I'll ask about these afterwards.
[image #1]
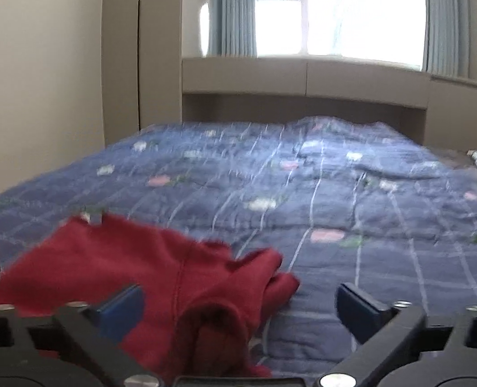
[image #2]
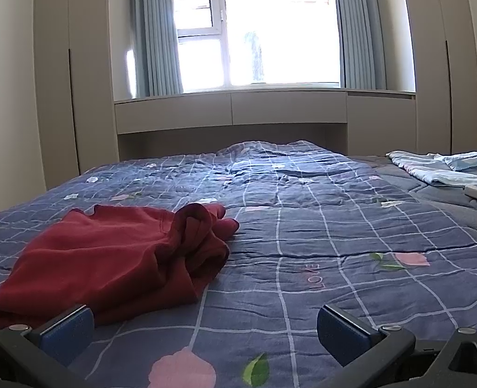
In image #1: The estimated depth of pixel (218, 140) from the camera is 1.06 m.
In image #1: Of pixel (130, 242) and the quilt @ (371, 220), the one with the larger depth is the quilt @ (371, 220).
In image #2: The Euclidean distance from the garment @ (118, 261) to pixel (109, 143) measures 1.87 m.
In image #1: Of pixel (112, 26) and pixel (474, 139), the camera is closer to pixel (474, 139).
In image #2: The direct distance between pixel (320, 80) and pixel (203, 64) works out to 0.88 m.
